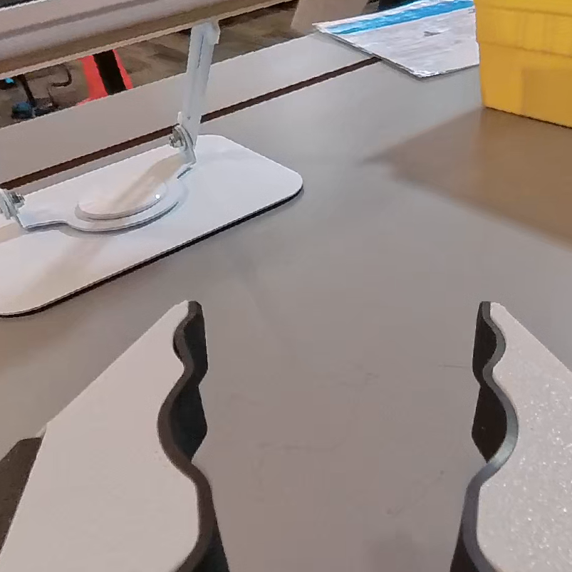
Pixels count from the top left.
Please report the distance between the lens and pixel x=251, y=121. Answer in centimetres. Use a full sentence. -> Looking through the camera, pixel x=251, y=121 is about 56.4 cm away.
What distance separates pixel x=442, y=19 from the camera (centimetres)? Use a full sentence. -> From the lens, pixel x=442, y=19 is about 76.6 cm away.
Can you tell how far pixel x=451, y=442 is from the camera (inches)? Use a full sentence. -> The z-distance from the camera to pixel x=451, y=442 is 8.6 in.
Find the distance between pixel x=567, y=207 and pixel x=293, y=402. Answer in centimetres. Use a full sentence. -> The straight-line distance between pixel x=567, y=207 and pixel x=293, y=402 is 22.1 cm.
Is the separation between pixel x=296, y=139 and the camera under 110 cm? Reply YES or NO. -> YES
